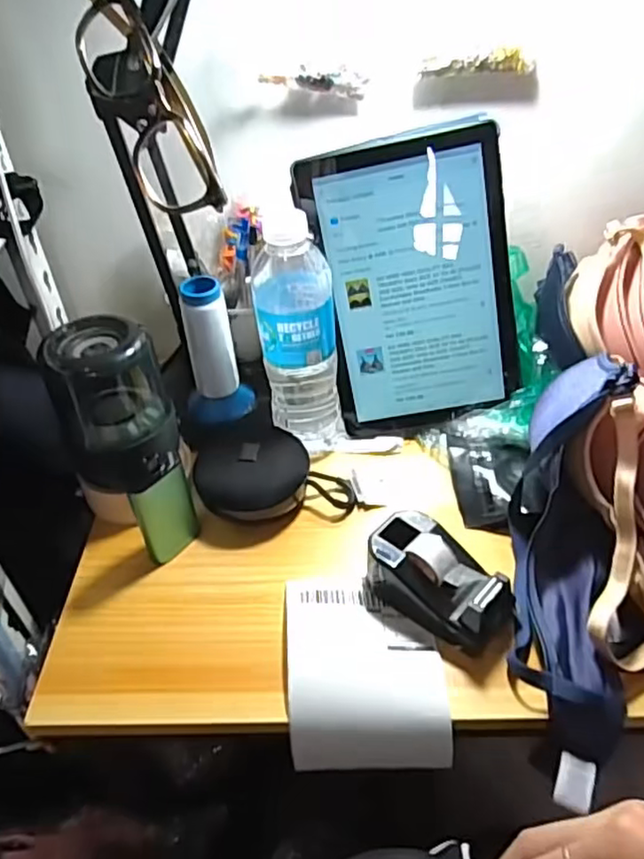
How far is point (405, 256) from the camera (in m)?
0.522
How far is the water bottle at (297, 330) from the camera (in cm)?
51.6
